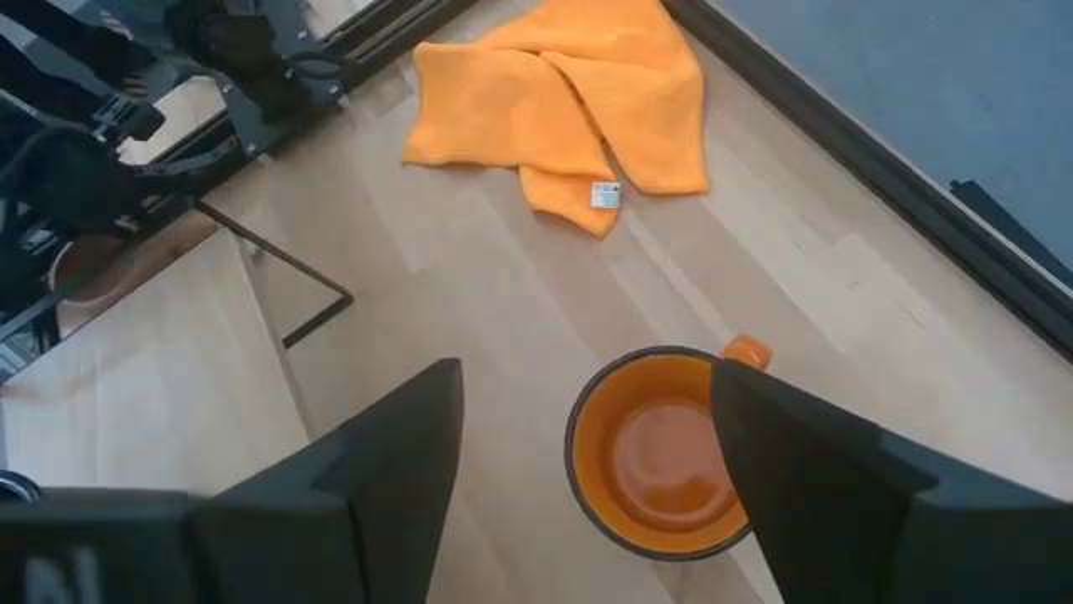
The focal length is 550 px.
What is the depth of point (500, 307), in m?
0.455
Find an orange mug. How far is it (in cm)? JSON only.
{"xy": [658, 457], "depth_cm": 36.7}
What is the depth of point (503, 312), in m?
0.452
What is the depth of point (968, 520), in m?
0.051
